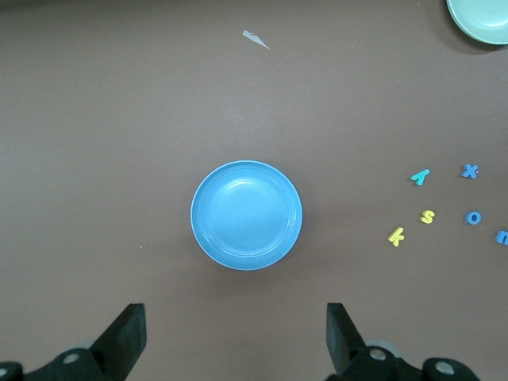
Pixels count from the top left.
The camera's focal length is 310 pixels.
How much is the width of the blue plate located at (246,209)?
7.8 inches
